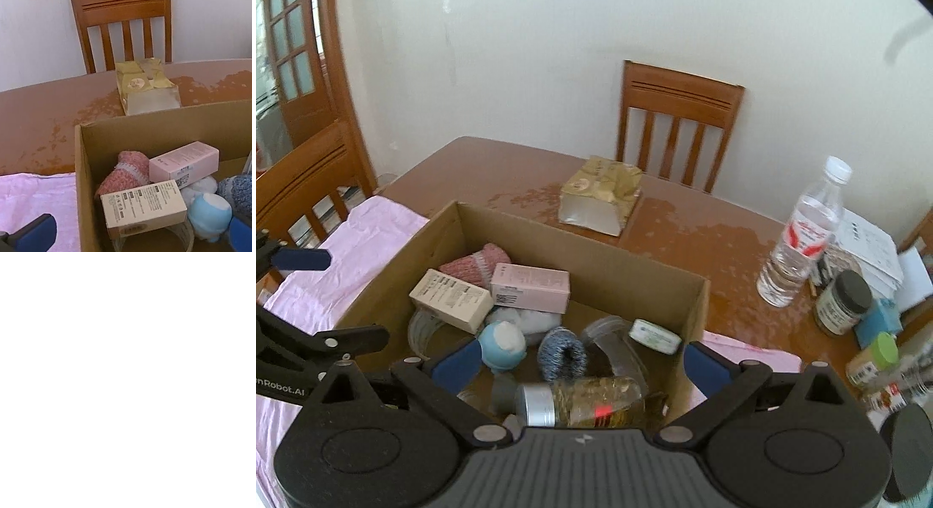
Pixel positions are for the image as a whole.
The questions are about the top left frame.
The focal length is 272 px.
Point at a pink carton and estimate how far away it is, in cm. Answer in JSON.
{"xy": [185, 161], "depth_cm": 30.5}
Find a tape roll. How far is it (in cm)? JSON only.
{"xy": [155, 250], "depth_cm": 29.5}
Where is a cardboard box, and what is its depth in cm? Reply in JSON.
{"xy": [219, 123], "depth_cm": 33.5}
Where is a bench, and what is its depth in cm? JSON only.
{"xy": [19, 112], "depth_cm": 51.5}
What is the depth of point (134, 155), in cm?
32.6
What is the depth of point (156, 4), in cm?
94.6
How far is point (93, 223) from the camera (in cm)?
25.9
